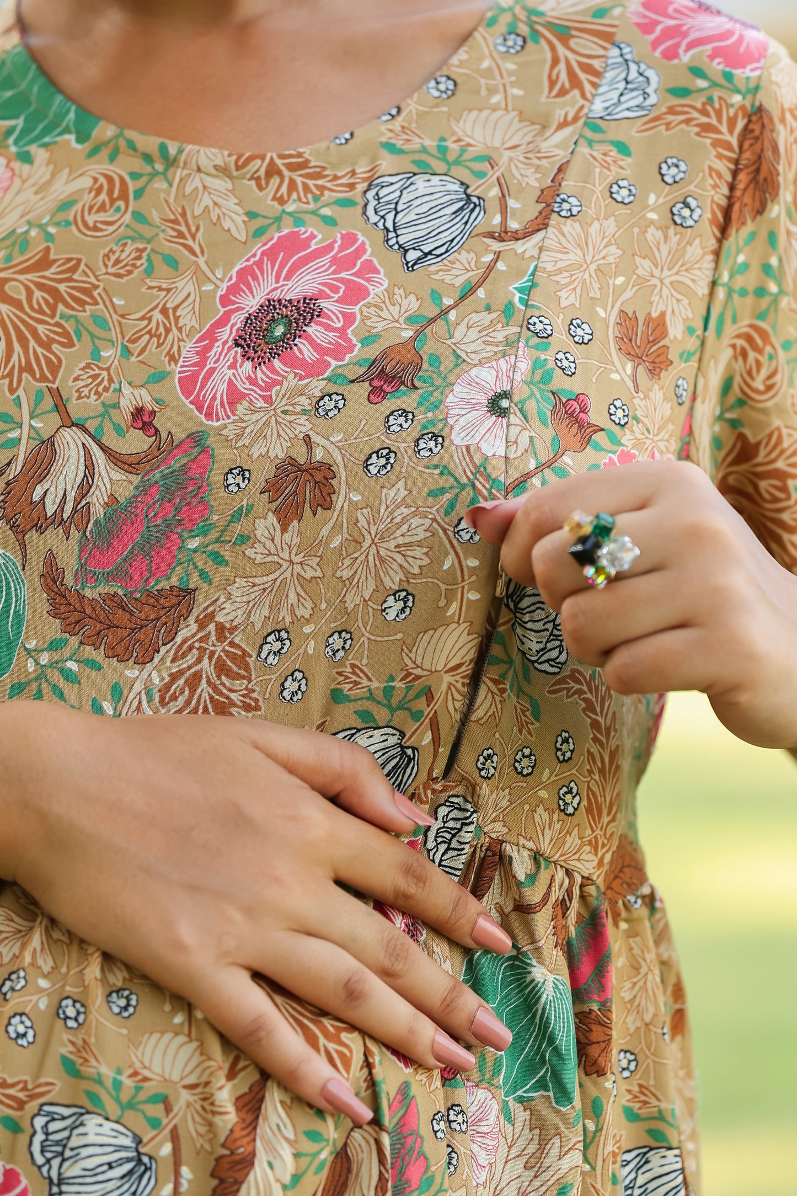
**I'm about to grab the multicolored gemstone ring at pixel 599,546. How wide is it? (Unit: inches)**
1.0 in

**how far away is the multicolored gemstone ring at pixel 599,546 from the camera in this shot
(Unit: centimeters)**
54.8 cm

